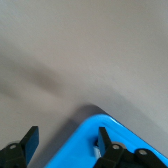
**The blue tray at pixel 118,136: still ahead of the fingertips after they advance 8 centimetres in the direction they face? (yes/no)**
Yes.

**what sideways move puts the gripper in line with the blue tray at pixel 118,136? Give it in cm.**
Right 10 centimetres.

